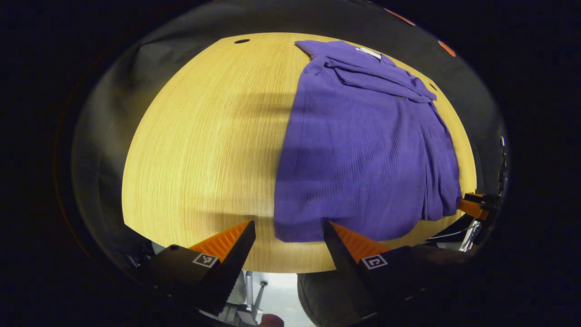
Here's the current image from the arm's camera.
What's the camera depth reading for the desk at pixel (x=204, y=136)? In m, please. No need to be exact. 0.17
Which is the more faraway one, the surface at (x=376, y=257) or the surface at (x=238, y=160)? surface at (x=238, y=160)
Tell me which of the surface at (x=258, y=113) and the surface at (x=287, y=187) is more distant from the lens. surface at (x=258, y=113)
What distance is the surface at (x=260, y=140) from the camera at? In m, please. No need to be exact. 0.18
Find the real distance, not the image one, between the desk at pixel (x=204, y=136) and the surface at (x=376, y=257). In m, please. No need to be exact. 0.23
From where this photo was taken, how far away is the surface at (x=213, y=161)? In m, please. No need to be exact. 0.17
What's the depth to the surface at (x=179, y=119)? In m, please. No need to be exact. 0.18
